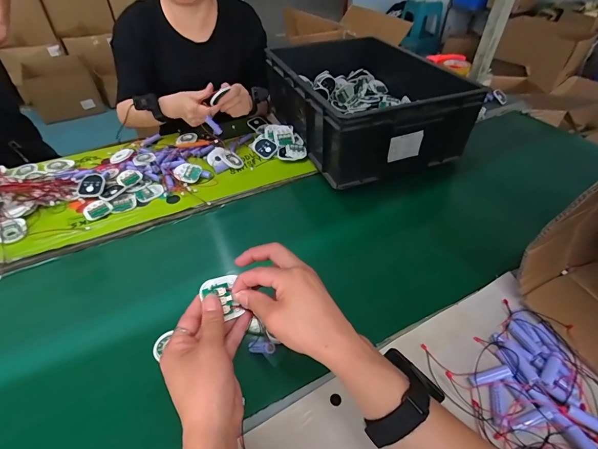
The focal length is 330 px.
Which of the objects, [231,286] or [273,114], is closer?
[231,286]

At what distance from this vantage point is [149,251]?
629 mm

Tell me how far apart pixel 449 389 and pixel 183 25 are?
1.048 meters

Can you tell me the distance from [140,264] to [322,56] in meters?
0.805

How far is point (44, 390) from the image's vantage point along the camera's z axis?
45.8 cm

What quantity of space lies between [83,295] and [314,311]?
1.476 feet

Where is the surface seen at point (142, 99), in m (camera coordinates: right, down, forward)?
(-0.376, -0.299, 0.786)

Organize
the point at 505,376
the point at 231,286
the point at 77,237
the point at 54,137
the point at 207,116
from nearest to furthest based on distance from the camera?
the point at 231,286
the point at 505,376
the point at 77,237
the point at 207,116
the point at 54,137

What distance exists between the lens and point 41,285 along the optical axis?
0.541 meters

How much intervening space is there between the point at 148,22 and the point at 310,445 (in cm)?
105.6

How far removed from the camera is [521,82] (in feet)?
5.726

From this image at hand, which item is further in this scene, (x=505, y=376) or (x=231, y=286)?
(x=505, y=376)

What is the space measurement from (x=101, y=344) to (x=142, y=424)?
5.58 inches

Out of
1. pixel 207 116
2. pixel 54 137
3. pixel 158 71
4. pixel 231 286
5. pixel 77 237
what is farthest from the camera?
pixel 54 137

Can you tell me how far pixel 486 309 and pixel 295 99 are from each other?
2.020ft

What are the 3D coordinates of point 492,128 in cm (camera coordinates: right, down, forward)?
(58.6, -29.0, 99.0)

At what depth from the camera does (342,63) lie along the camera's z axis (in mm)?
1028

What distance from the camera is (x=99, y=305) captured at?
1.836ft

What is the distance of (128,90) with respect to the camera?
954 mm

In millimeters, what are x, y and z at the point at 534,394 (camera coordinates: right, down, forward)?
(286, 207, 399)

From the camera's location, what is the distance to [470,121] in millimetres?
732

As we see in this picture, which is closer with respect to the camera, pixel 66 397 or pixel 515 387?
pixel 515 387

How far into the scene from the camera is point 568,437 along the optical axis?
1.209 ft
